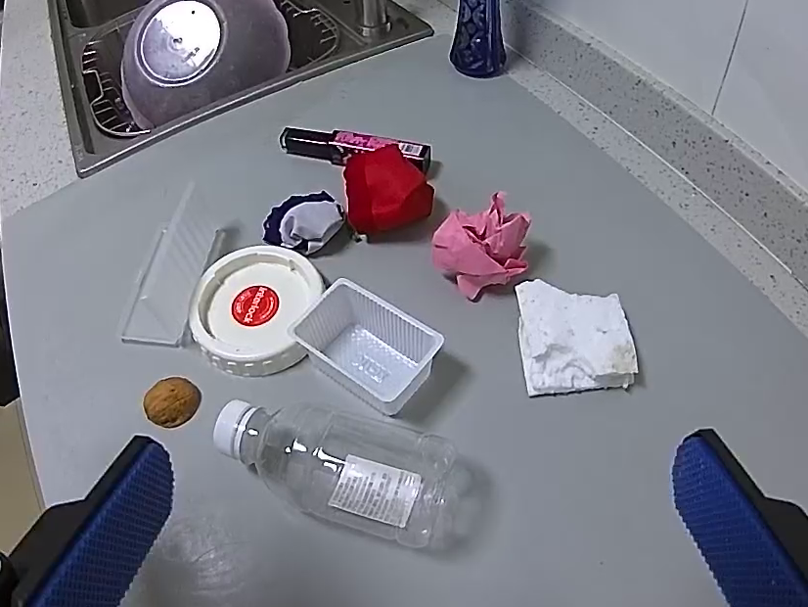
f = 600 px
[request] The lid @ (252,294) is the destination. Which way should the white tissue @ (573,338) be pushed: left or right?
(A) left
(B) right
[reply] (A) left
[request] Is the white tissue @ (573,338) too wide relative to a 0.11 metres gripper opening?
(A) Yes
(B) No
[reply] (B) No
